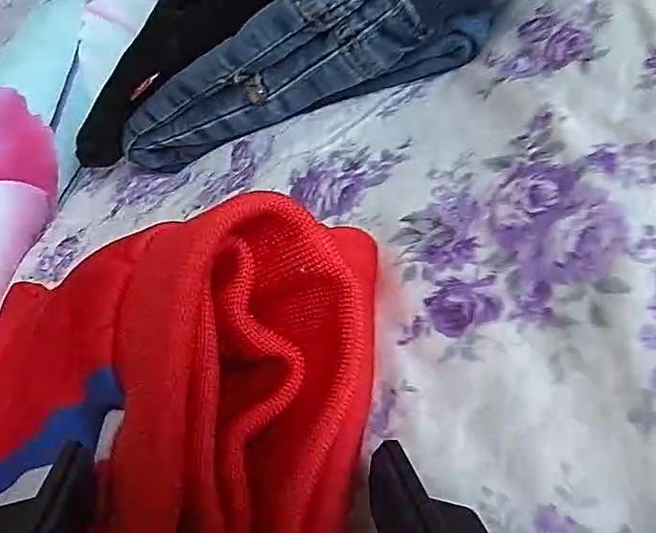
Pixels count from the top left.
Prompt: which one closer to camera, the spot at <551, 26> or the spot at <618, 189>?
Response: the spot at <618, 189>

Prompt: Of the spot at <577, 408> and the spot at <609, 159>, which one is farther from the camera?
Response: the spot at <609, 159>

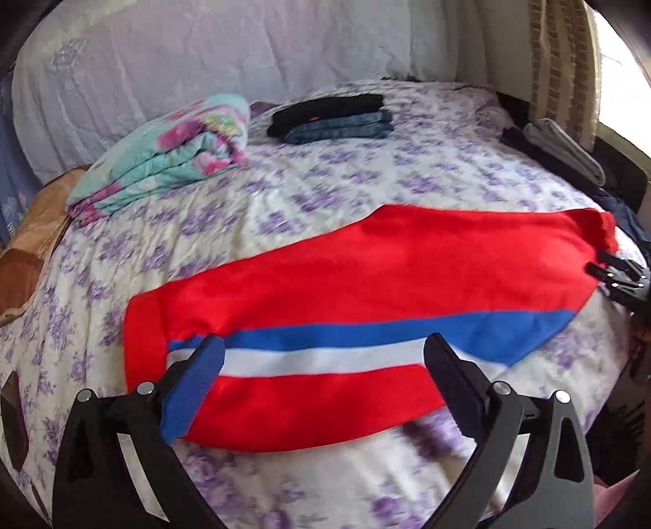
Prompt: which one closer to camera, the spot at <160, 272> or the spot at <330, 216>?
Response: the spot at <160, 272>

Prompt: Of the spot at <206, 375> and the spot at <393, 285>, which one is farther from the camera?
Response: the spot at <393, 285>

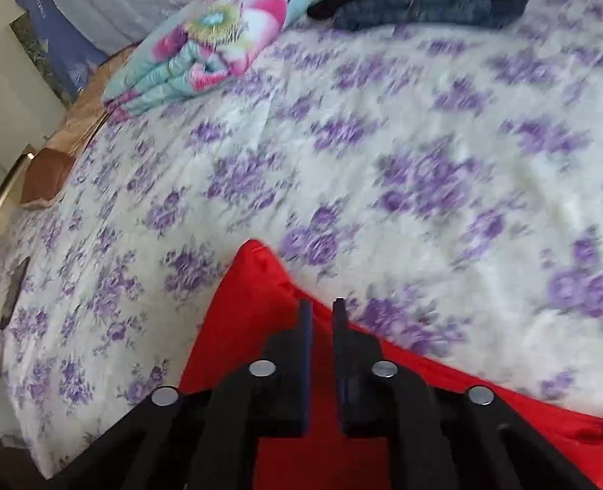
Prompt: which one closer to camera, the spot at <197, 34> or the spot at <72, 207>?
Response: the spot at <197, 34>

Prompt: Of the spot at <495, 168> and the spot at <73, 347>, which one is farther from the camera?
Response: the spot at <73, 347>

